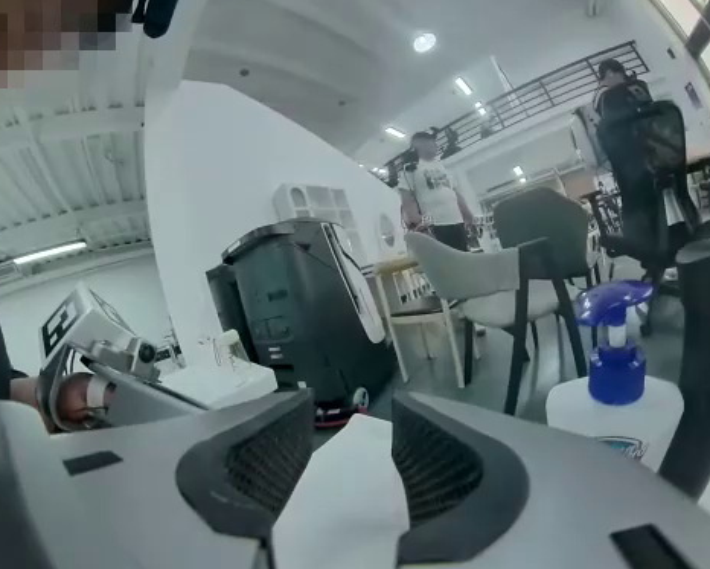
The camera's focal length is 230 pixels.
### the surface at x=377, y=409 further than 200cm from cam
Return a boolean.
false

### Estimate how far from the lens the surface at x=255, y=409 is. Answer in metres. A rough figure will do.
Depth: 0.08m.

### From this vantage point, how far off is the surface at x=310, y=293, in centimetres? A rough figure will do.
The depth is 108cm.

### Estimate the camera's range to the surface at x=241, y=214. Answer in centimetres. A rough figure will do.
About 215cm from the camera.

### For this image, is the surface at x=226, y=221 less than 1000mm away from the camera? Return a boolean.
false

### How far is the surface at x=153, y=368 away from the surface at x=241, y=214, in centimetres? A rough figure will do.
Roughly 234cm.

